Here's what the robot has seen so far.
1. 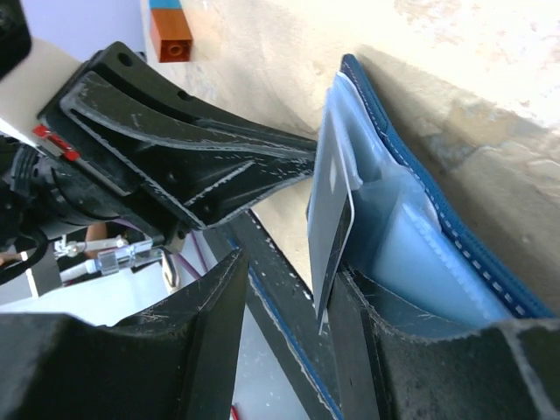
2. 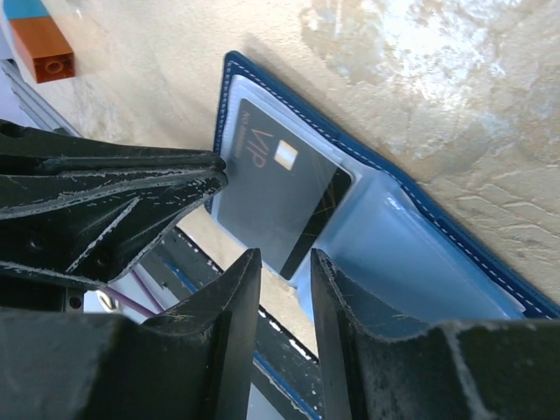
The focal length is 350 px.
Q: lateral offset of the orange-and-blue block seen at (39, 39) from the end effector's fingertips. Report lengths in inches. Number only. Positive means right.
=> -8
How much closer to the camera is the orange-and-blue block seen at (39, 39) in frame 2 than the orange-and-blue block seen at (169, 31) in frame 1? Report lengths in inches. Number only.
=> 2
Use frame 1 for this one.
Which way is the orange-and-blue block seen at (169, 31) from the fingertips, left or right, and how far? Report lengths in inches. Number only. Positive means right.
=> -4
